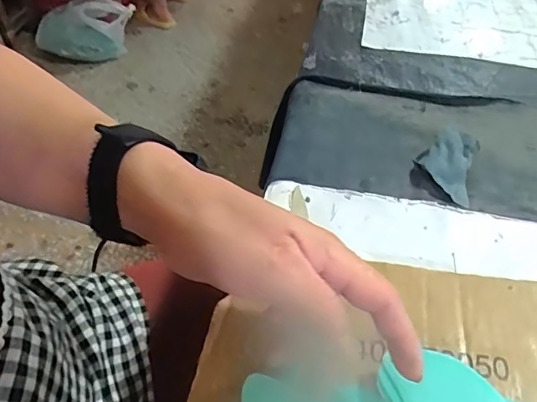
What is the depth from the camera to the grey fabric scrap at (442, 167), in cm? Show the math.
Edge pixels: (418, 155), (469, 206)
Physical size across the line of sight ≈ 6.6 cm
Size in pixels = √((469 - 418)² + (206 - 155)²) = 72 px
Focal length ≈ 470 px
Distance from the camera = focal length × physical size / size in pixels = 470 × 6.6 / 72 = 43.1 cm
